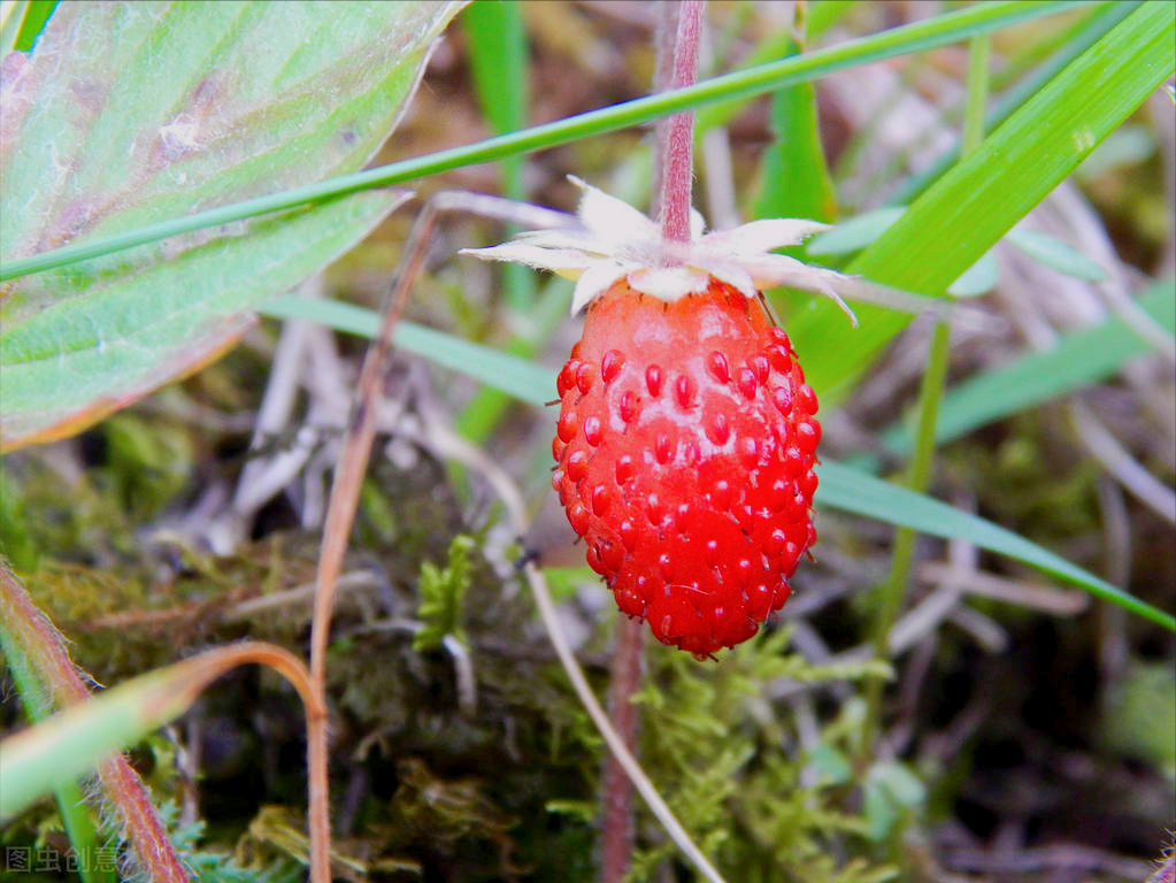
How much distance separates the camera from the wild strawberry at (682, 419) in centimeters? A rough figure will do. Use a full sentence. -> The camera sees the wild strawberry at (682, 419) at a depth of 7 cm.
Tell me the distance from the viewpoint to the plant stalk at (929, 419). (in centimeters) A rough figure will do. Use a full sentence. -> From where the picture was taken, the plant stalk at (929, 419) is about 9 cm away.
I want to know how far the green grass blade at (796, 161) is from the camera. (in centimeters) A rough figure will do. Use a full sentence. -> The green grass blade at (796, 161) is at a depth of 9 cm.
The spot at pixel (1023, 291) — depth in centimeters? A rough figure will do. Use a full sentence. -> Measured from the camera, the spot at pixel (1023, 291) is 12 cm away.
Could you tell me how far apart the green grass blade at (796, 161) and the spot at pixel (1023, 291) really are in centimeters? A rough figure will do. Use a full sentence. -> The Euclidean distance from the green grass blade at (796, 161) to the spot at pixel (1023, 291) measures 4 cm.
How far is the spot at pixel (363, 209) from where the picture was taken in centimeters? A rough figure will do. Use a full sentence. -> The spot at pixel (363, 209) is at a depth of 7 cm.
So how far away from us is the spot at pixel (784, 232) in this picture in centimeters? A rough figure will do. Use a full sentence. -> The spot at pixel (784, 232) has a depth from the camera of 7 cm.
What is the depth value of the spot at pixel (701, 539) in centimeters? A rough figure will do. Use a full sentence. -> From where the picture was taken, the spot at pixel (701, 539) is about 7 cm away.
